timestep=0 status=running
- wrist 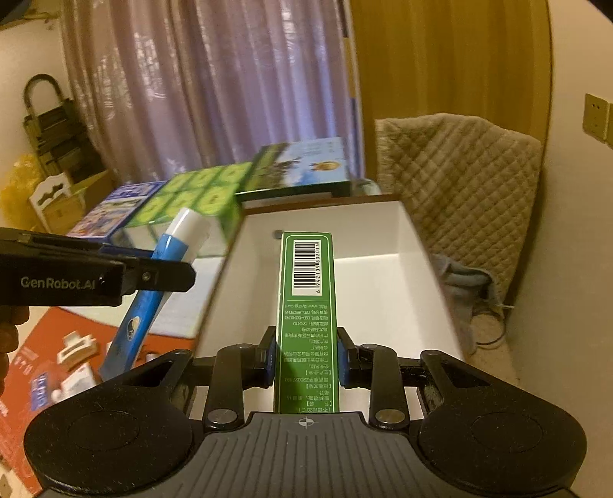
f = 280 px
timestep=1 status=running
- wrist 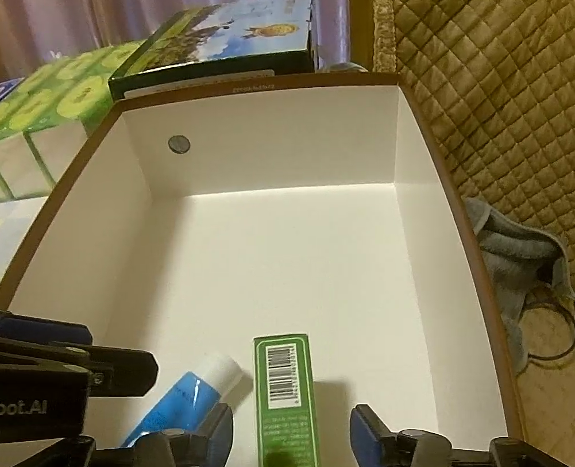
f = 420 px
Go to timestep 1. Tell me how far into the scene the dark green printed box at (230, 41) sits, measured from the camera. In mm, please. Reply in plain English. It's about 409 mm away.
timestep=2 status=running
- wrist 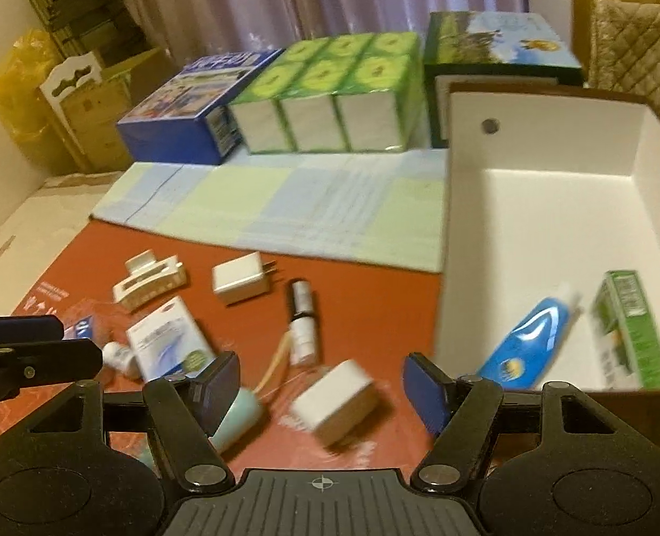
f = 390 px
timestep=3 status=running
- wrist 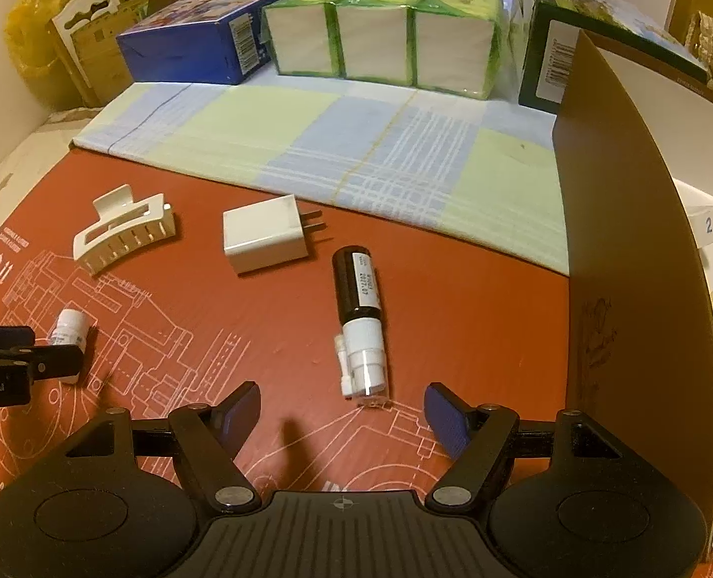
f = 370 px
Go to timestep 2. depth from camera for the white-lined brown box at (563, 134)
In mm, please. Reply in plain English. Its depth is about 383 mm.
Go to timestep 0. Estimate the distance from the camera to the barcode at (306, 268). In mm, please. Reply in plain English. 139 mm, roughly.
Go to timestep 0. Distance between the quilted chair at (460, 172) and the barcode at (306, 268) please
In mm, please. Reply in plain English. The distance is about 577 mm.
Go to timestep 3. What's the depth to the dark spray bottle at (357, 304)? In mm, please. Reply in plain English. Roughly 196 mm.
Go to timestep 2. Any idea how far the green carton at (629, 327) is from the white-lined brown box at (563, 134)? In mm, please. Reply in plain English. Estimated: 256 mm.
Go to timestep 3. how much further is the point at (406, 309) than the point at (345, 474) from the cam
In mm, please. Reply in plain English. by 49 mm
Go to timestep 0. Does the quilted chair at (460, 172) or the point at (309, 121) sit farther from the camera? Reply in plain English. the point at (309, 121)
